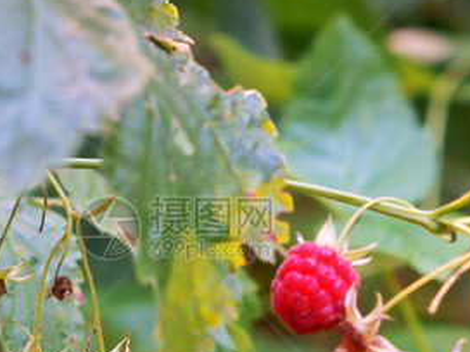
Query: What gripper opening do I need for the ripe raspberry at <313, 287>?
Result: ~1.7 cm.
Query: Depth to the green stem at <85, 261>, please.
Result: ~21.6 cm.
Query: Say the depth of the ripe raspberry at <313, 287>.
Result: ~20.5 cm.
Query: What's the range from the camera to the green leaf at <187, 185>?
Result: ~18.3 cm.
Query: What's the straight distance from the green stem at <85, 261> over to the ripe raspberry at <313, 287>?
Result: ~4.5 cm.
